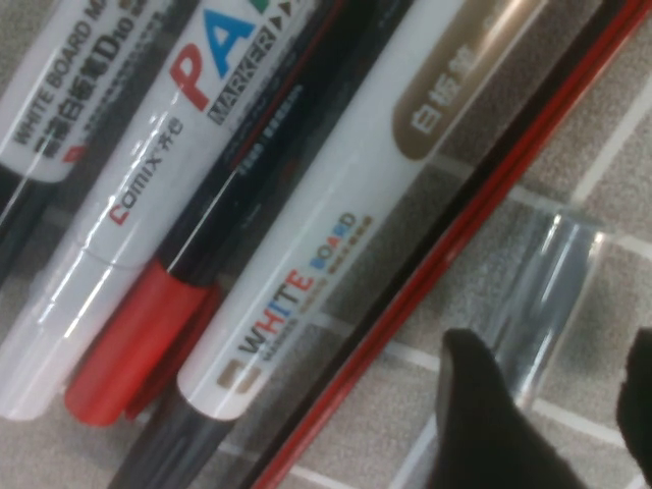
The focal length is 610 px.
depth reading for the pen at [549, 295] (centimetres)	12.0
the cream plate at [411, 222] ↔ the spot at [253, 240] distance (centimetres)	Not in view.
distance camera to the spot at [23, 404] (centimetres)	12.3
